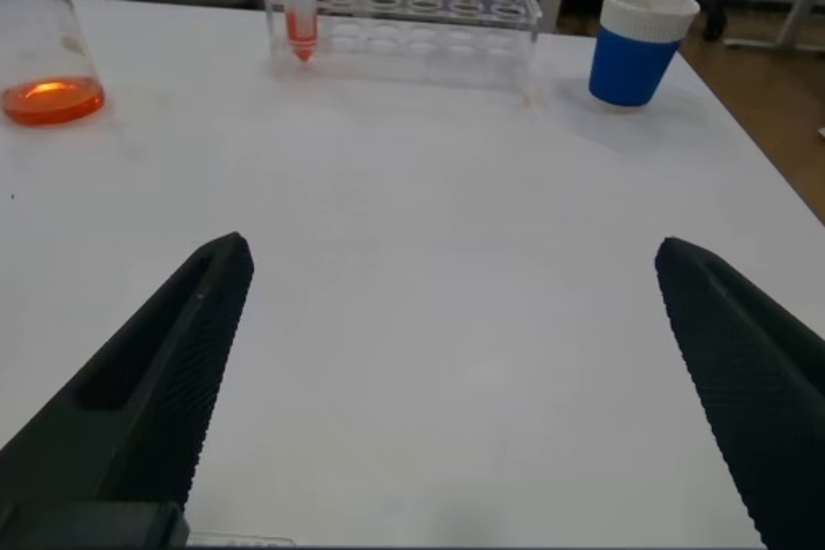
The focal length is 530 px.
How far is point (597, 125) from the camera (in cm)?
46.5
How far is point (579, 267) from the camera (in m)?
0.331
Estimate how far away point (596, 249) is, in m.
0.344
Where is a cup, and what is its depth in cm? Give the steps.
Location: (643, 33)
Endpoints: (597, 40), (674, 52)
Size in the image = sqrt((674 - 597)^2 + (52 - 40)^2) = 78 px
Physical size ≈ 6.4 cm
Distance = focal length * physical size / size in the image = 530 * 6.4 / 78 = 43.5 cm
